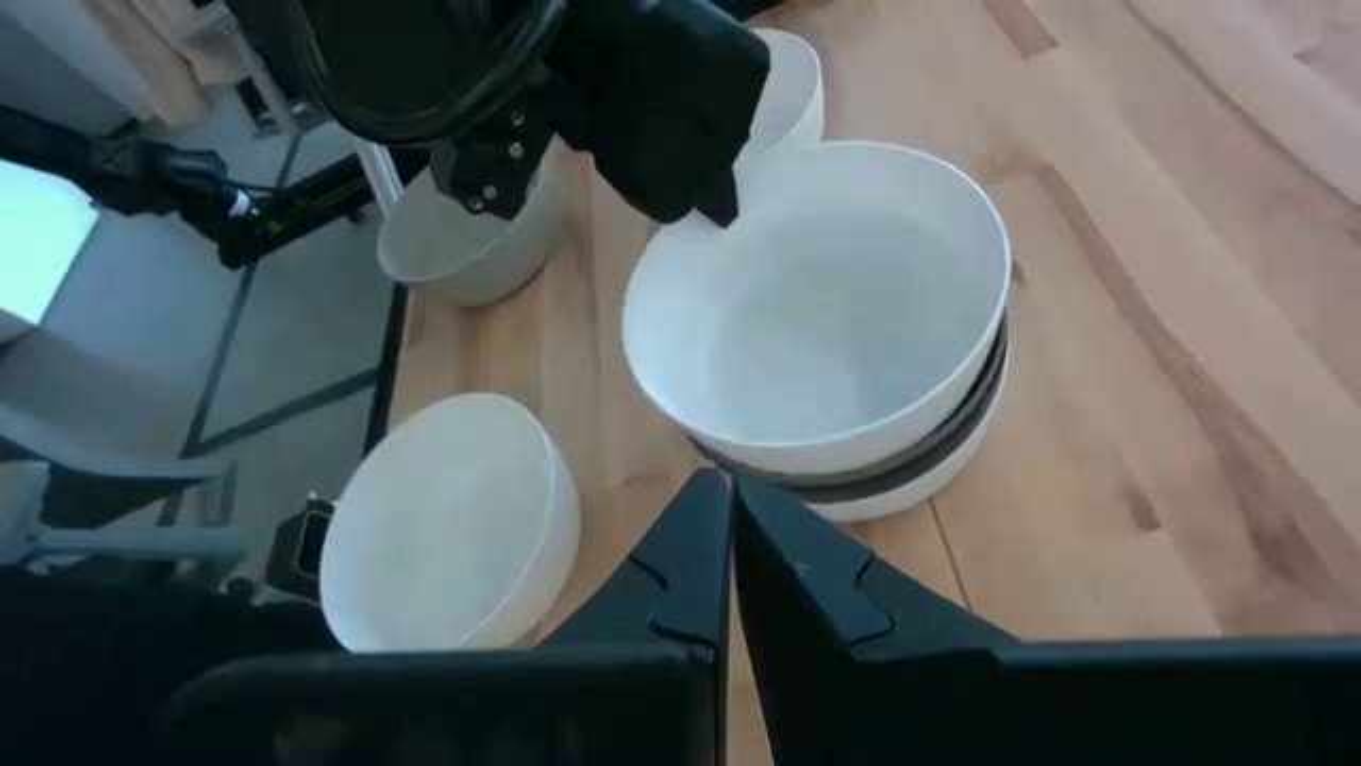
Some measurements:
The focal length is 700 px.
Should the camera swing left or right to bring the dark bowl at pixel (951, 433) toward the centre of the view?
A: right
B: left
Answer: A: right
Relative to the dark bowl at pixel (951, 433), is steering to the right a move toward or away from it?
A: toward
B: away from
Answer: A: toward
